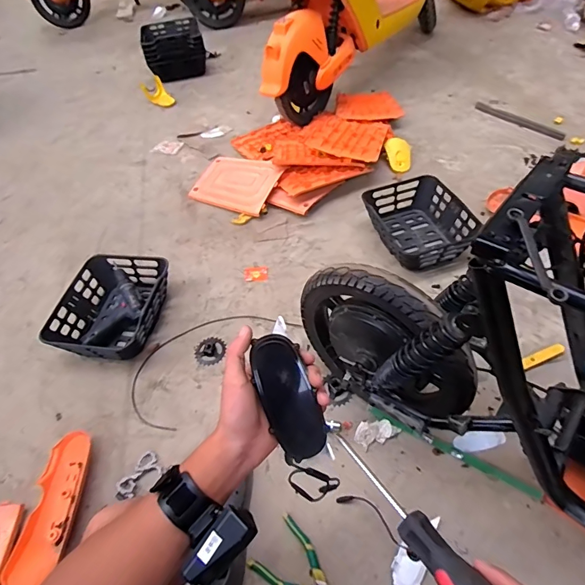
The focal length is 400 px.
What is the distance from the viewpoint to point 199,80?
7.287ft

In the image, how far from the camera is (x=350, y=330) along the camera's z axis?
821 mm

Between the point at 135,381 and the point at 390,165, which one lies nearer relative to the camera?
the point at 135,381

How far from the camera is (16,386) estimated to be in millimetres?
1102

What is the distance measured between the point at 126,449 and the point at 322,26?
158.8 cm

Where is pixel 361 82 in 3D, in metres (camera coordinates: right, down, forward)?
(0.348, -1.055, 2.021)

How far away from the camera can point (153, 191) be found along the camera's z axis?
63.37 inches

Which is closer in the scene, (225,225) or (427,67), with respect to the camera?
(225,225)

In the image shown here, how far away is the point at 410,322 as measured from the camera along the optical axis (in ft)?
2.209

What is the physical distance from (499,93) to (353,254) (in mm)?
1227

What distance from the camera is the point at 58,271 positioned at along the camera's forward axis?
138.3 cm

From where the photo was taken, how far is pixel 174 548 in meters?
0.369

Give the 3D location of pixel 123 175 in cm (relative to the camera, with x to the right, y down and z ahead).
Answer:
(-70.9, -49.0, 169.2)

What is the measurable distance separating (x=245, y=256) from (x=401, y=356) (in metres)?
0.805

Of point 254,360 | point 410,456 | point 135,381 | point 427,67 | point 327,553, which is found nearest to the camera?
point 254,360

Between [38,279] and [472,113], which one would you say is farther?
[472,113]

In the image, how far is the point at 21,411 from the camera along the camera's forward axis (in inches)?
41.05

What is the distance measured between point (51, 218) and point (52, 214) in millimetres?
28

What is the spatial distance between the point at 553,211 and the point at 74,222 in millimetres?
1519

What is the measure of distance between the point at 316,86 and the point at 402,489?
4.927ft

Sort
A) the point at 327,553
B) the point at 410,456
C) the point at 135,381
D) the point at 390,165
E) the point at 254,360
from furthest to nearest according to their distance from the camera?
the point at 390,165, the point at 135,381, the point at 410,456, the point at 327,553, the point at 254,360

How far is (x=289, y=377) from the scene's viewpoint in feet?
1.338

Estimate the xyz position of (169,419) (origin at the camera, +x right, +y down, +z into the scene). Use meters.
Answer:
(-0.303, 0.313, 0.991)
